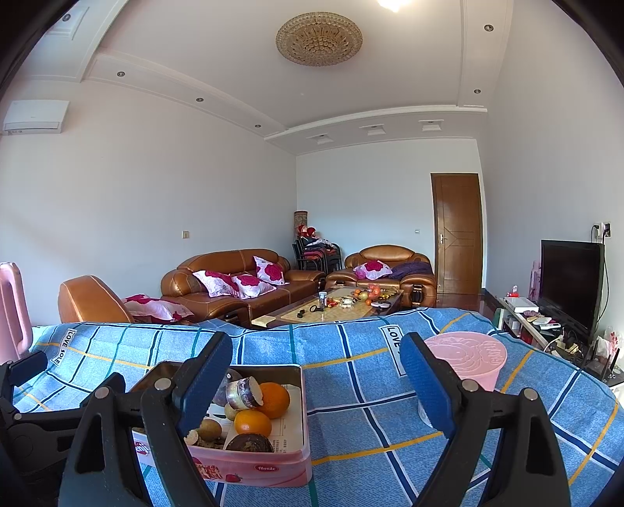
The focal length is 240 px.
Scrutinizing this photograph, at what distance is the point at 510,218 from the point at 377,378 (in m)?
3.346

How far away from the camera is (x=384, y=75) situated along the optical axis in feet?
6.770

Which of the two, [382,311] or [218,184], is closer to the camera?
[382,311]

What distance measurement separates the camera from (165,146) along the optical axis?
2.137m

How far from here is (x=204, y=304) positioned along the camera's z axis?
1.859 metres

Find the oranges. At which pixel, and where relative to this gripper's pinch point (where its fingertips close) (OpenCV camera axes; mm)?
(275, 399), offset (-44, 107, 102)

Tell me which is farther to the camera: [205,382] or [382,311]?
[382,311]

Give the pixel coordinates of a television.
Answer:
[569, 281]

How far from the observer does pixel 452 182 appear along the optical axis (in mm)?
3525

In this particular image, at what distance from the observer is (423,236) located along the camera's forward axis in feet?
12.576

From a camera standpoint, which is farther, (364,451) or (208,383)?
(364,451)

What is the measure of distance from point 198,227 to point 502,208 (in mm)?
4142

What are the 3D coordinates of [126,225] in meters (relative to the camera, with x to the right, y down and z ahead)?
(-1.896, -0.436, 1.837)

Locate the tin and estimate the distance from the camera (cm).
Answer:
(272,471), 13.4 cm

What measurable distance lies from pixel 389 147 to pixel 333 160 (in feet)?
3.732

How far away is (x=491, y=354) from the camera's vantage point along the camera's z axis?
18.4cm

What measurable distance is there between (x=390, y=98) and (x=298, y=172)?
2.512 meters

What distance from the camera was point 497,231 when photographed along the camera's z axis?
287.0cm

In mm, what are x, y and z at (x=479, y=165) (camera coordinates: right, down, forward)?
(2964, -1856, 3259)

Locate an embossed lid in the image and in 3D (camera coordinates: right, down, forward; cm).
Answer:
(468, 358), at (15.2, 9.0, 19.1)

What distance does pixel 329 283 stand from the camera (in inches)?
136.71
